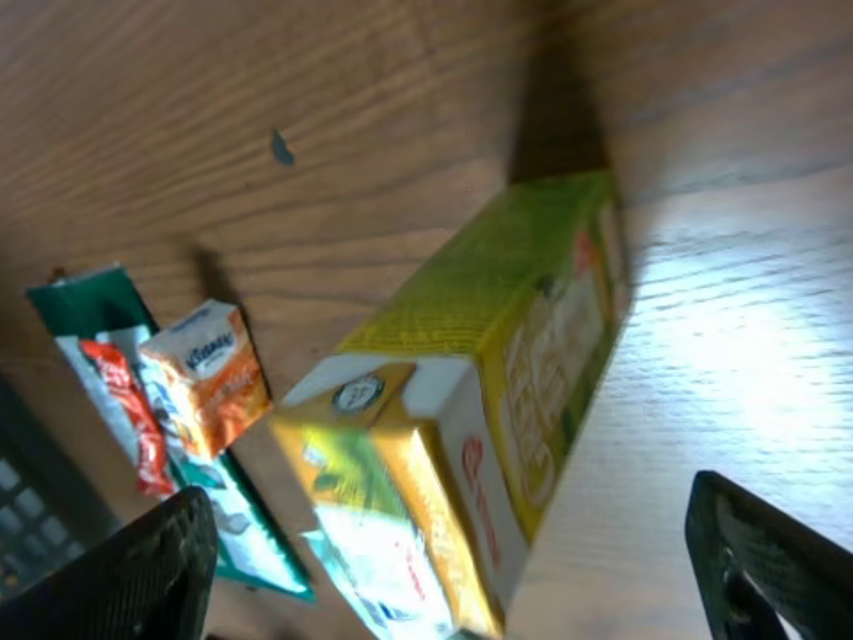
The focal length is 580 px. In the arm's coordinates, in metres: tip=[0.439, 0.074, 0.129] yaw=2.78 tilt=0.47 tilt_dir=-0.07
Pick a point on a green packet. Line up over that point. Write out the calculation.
Green packet: pixel (91, 308)
Where the gripper would land: (485, 449)
Gap right in the image ≈ -0.334 m
Gap up in the image ≈ -0.124 m (measured parallel to the ground, though from here the point appears above the landing spot)
Image right, in the arm's axes = (cos(yaw), sin(yaw)) = (cos(2.78), sin(2.78)) = (-0.935, 0.354)
Image up, in the arm's axes = (-sin(yaw), cos(yaw)) = (-0.354, -0.935)
Move = gap right × image right + gap up × image up = -0.334 × (-0.935, 0.354) + (-0.124) × (-0.354, -0.935) = (0.356, -0.002) m
Target = tip + move = (0.439, 0.074) + (0.356, -0.002) = (0.795, 0.072) m
Length of the move = √(0.356² + (-0.002)²) = 0.356 m
Lined up before the move (within 0.02 m)? 0.356 ≥ 0.02, so no
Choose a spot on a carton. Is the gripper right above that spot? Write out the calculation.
Carton: pixel (430, 420)
Where the gripper would land: (485, 449)
Gap right in the image ≈ -0.007 m
Gap up in the image ≈ 0.012 m
Image right, in the arm's axes = (cos(yaw), sin(yaw)) = (cos(2.78), sin(2.78)) = (-0.935, 0.354)
Image up, in the arm's axes = (-sin(yaw), cos(yaw)) = (-0.354, -0.935)
Move = gap right × image right + gap up × image up = -0.007 × (-0.935, 0.354) + 0.012 × (-0.354, -0.935) = (0.002, -0.014) m
Target = tip + move = (0.439, 0.074) + (0.002, -0.014) = (0.441, 0.060) m
Length of the move = √(0.002² + (-0.014)²) = 0.014 m
Lined up (within 0.02 m)? 0.014 < 0.02, so yes
